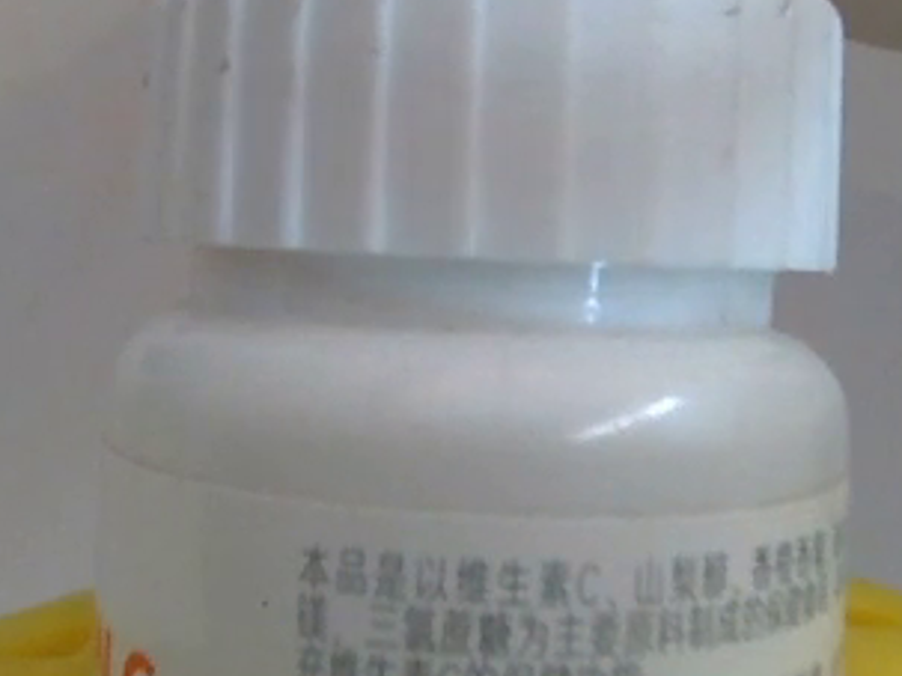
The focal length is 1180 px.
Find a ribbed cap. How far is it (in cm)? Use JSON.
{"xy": [498, 93], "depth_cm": 5.2}
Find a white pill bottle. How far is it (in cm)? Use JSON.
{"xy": [483, 495], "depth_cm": 5.1}
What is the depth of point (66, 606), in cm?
8.0
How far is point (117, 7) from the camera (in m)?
0.579
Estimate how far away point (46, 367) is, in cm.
37.7
